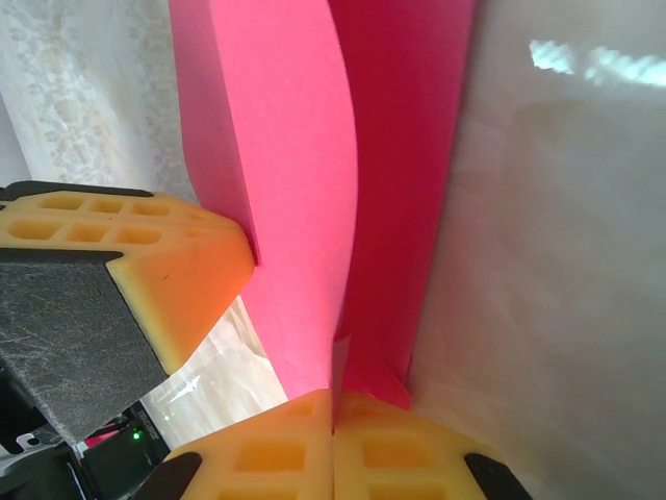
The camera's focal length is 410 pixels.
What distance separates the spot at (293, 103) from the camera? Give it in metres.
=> 0.081 metres or so.
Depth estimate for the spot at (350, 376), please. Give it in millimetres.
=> That's 89 millimetres.
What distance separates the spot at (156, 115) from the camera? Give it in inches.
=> About 5.6 inches from the camera.
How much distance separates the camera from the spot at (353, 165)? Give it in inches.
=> It's about 2.9 inches away.
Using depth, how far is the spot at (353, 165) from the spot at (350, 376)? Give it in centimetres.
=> Approximately 4.5 centimetres.
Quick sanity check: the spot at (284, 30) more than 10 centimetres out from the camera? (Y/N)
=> N
